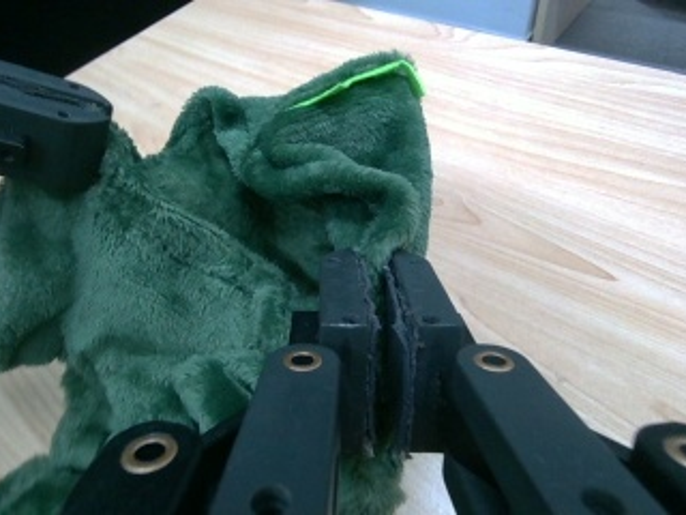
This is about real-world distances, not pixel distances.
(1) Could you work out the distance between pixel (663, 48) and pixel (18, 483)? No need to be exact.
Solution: around 157 centimetres
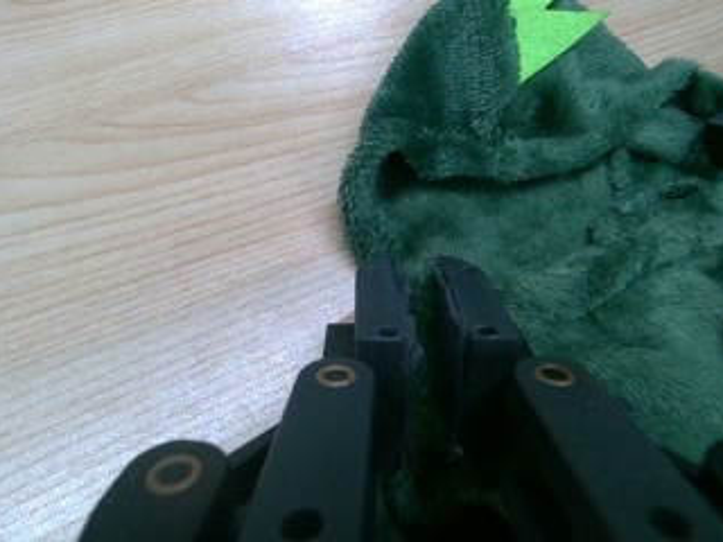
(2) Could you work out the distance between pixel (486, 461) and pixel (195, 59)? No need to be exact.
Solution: around 13 centimetres
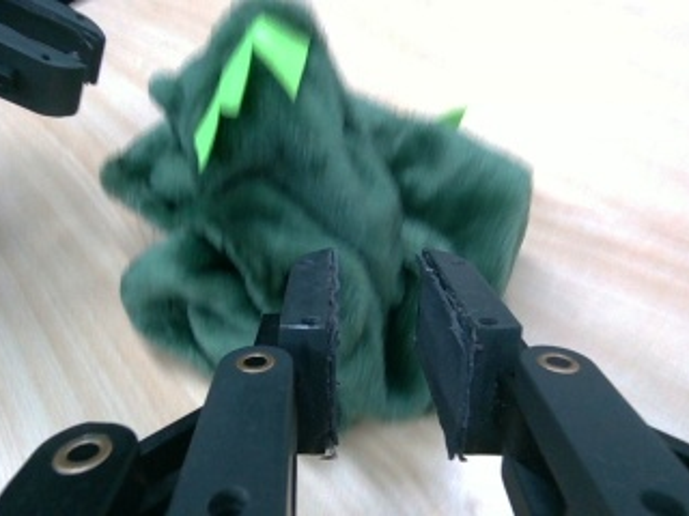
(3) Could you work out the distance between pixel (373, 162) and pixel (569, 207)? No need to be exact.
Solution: around 11 centimetres
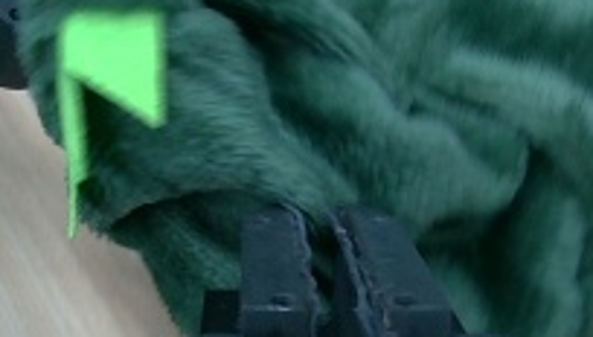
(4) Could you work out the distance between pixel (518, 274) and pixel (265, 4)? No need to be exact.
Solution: around 7 centimetres
